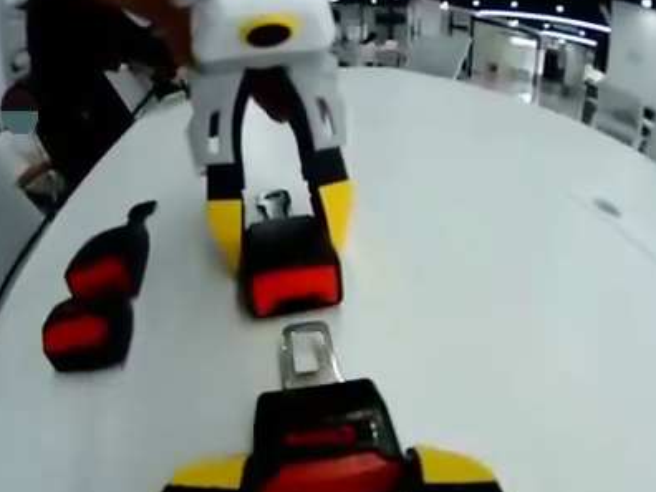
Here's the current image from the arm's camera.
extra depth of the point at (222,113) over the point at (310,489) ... 10.5 cm.
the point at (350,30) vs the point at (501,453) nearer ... The point at (501,453).
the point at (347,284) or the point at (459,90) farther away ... The point at (459,90).
